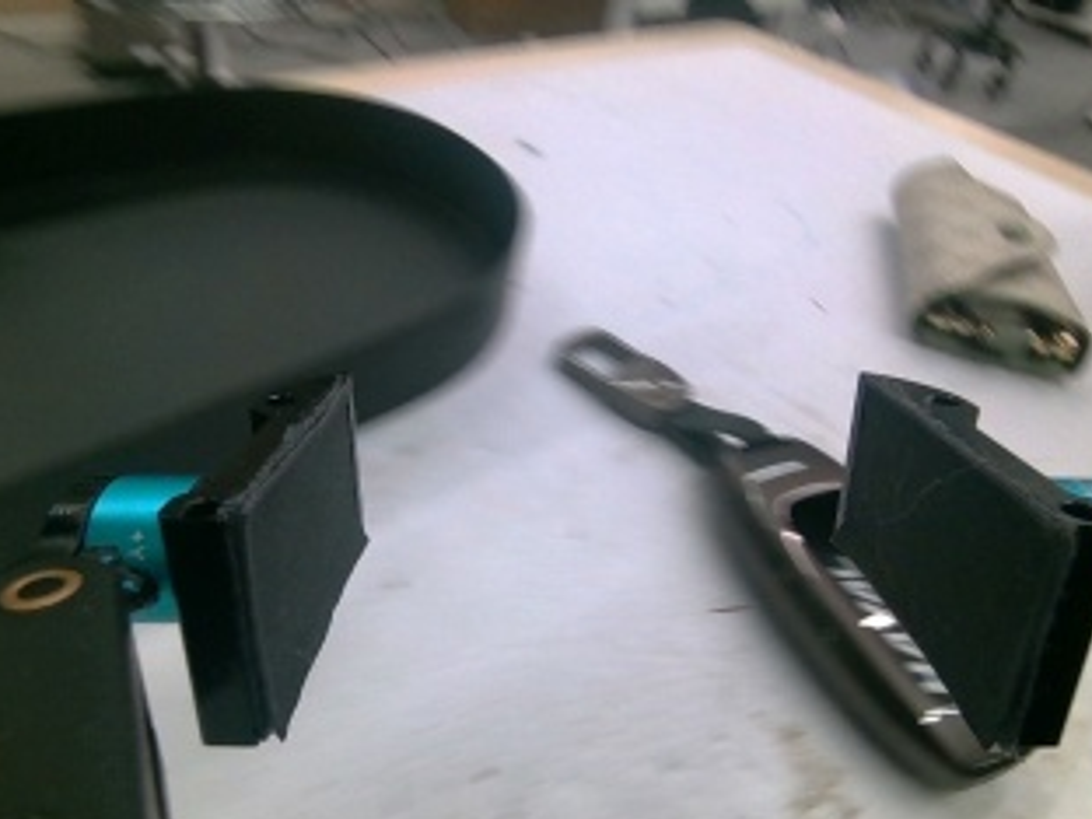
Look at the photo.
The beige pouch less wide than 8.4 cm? yes
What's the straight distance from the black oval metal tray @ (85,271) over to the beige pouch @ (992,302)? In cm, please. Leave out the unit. 30.1
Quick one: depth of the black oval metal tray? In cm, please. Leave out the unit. 23.2
